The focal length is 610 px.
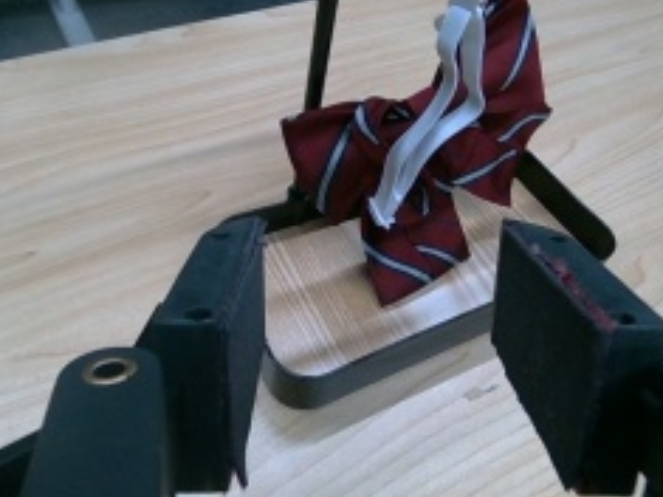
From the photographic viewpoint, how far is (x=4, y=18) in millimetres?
1536

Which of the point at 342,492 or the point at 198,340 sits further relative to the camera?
the point at 342,492

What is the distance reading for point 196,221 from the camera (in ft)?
1.109

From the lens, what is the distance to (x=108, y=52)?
16.94 inches

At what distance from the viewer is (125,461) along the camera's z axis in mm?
56

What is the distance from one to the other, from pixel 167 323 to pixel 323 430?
208 mm

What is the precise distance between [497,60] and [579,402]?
0.746ft

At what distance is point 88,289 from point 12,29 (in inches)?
59.18

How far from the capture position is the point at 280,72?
0.439 m

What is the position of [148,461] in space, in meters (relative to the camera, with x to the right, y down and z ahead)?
(-0.017, 0.020, 0.056)

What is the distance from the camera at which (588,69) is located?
495 mm

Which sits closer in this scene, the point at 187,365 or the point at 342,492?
the point at 187,365

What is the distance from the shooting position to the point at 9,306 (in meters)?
0.288

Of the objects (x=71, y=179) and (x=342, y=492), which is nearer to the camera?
(x=342, y=492)

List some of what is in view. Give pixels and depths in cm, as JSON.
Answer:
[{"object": "white strap", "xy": [430, 122], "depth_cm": 24.4}, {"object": "small black stand", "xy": [345, 371], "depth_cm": 25.8}]

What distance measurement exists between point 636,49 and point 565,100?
0.404ft

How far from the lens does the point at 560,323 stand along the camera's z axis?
8.3cm

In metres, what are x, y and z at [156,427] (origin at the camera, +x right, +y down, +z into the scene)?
(-0.017, 0.018, 0.061)
